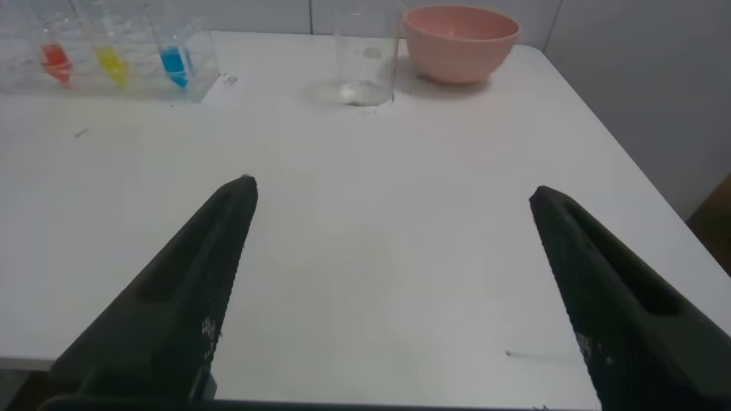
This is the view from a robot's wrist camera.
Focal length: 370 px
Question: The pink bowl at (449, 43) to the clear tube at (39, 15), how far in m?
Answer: 0.504

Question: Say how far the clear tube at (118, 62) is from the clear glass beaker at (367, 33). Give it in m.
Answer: 0.287

